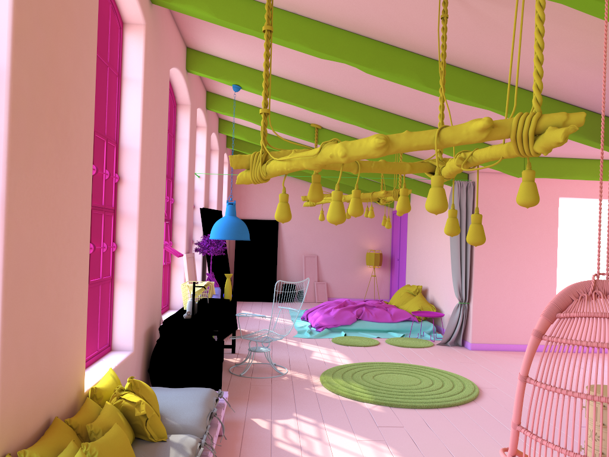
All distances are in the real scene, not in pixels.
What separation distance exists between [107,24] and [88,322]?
2386mm

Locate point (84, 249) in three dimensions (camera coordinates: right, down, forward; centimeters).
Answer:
(-138, 9, 332)

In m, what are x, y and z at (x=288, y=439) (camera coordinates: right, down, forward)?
(-0.14, 1.78, 4.58)

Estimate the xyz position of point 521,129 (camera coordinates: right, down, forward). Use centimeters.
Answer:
(93, -45, 224)

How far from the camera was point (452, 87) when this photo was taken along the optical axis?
486 cm

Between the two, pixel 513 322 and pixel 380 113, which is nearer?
pixel 380 113

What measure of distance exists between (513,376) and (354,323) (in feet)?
11.5

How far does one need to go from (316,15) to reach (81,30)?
2223mm

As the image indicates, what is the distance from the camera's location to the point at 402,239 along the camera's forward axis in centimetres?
1355

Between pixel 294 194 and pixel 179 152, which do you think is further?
pixel 294 194

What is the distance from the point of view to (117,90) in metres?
4.58

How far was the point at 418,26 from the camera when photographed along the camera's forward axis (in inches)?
170

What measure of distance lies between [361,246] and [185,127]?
8.26m

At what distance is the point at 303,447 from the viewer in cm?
441

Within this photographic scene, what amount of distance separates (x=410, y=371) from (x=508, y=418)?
1.69m

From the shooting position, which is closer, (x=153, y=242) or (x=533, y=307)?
(x=153, y=242)

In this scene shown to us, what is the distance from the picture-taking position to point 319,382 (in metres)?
6.40

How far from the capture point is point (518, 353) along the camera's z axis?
28.1 ft

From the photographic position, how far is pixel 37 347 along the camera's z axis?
2689 mm

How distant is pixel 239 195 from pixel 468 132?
40.6ft

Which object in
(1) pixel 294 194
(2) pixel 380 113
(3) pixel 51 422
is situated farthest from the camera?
(1) pixel 294 194

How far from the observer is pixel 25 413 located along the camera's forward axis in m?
2.58

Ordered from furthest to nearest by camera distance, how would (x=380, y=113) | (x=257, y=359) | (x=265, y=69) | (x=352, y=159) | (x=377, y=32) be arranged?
1. (x=257, y=359)
2. (x=380, y=113)
3. (x=377, y=32)
4. (x=265, y=69)
5. (x=352, y=159)
